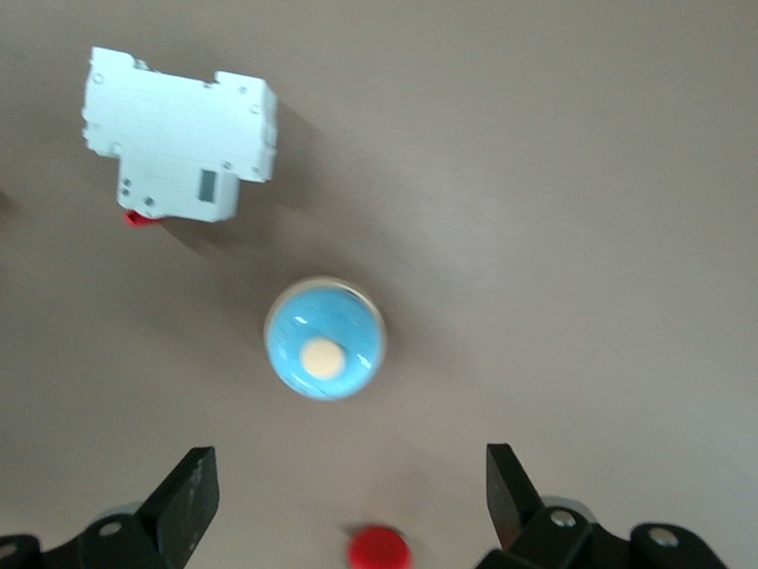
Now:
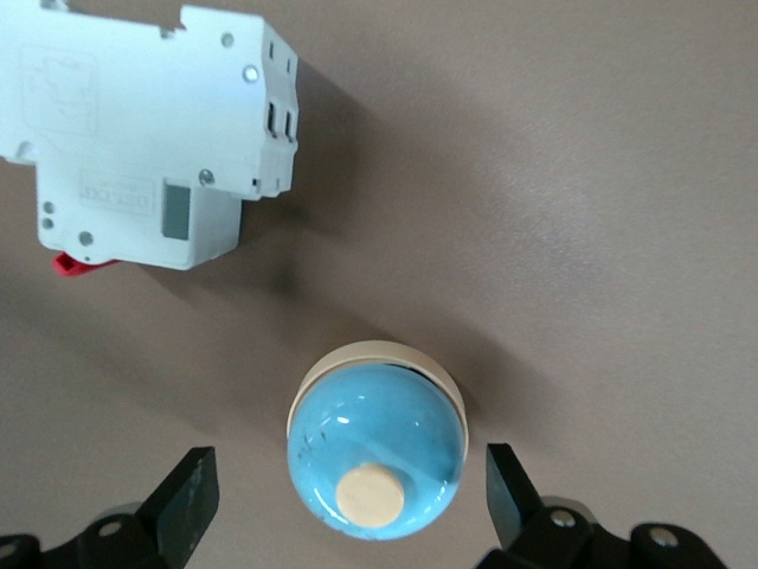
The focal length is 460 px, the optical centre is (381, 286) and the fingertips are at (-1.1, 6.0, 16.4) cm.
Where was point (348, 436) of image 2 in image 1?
[308, 324]
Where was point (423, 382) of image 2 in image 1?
[356, 299]
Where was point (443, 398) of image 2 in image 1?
[368, 309]
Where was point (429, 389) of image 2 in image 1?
[360, 303]
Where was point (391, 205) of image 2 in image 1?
[334, 190]
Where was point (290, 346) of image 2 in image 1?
[267, 281]
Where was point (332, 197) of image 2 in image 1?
[297, 184]
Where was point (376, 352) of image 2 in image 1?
[325, 280]
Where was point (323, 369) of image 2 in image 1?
[290, 292]
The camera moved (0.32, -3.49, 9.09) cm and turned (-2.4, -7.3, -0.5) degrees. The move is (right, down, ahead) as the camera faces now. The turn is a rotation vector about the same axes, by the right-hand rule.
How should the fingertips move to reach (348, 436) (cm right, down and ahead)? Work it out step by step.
Match in image 1: (308, 324)
Lens distortion: small
With the camera's turn undone = (308, 324) rotated by (2.4, 7.3, 0.5) degrees = (367, 304)
Parallax in y = 304 − 436 = -132 px
Pixels from centre = 304 − 286 = 18 px
Depth = (focal length × move down − pixels from centre × move ahead) / parallax = (460 × (-3.49) − 18 × 9.09) / (-132) = (-1605.4 − 163.62) / (-132) = -1769.02 / (-132) = 13.4 cm
Right of the camera = (x − centre x) × depth / focal length = (348 − 381) × 13.4 / 460 = -1.0 cm
Down from the camera = (y − centre y) × depth / focal length = (436 − 286) × 13.4 / 460 = 4.4 cm
Offset = (right, down, depth) − fingertips = (-1.0, 4.4, 13.4) − (-1.1, 6.0, 16.4) = (0.1, -1.6, -3.0) cm
Between the fingers? no
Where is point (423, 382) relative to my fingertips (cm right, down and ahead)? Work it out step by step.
Match in image 1: (356, 299)
Lens distortion: small
With the camera's turn undone = (356, 299) rotated by (2.4, 7.3, 0.5) degrees = (415, 280)
Parallax in y = 280 − 382 = -102 px
Pixels from centre = 280 − 286 = -6 px
Depth = (focal length × move down − pixels from centre × move ahead) / parallax = (460 × (-3.49) − (-6) × 9.09) / (-102) = (-1605.4 − (-54.54)) / (-102) = -1550.86 / (-102) = 15.2 cm
Right of the camera = (x − centre x) × depth / focal length = (423 − 381) × 15.2 / 460 = 1.4 cm
Down from the camera = (y − centre y) × depth / focal length = (382 − 286) × 15.2 / 460 = 3.2 cm
Offset = (right, down, depth) − fingertips = (1.4, 3.2, 15.2) − (-1.1, 6.0, 16.4) = (2.5, -2.8, -1.2) cm
Between the fingers? no
